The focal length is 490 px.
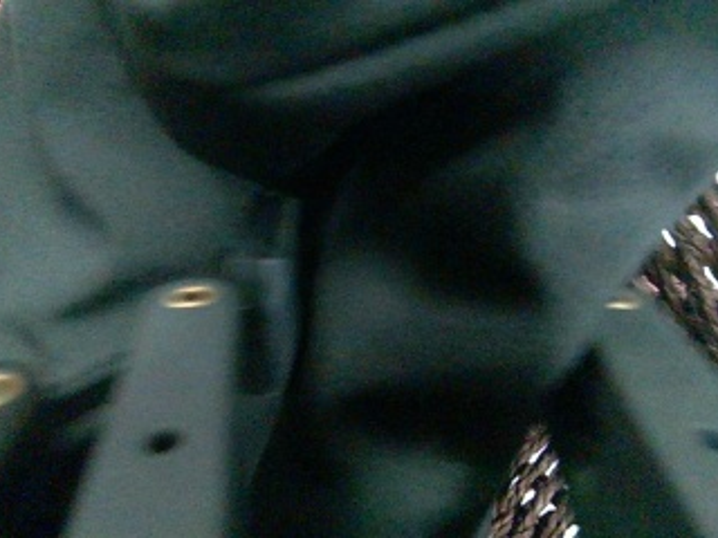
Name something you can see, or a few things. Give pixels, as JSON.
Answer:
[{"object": "dark green cloth", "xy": [427, 169]}]

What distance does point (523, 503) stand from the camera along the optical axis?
0.17 m

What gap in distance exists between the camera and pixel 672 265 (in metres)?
0.18

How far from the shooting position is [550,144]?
0.07 metres

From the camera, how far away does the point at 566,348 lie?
0.08 meters

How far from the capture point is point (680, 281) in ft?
0.60

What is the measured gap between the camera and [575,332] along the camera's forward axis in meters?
0.08

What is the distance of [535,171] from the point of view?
2.86 inches

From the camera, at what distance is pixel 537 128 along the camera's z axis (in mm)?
72
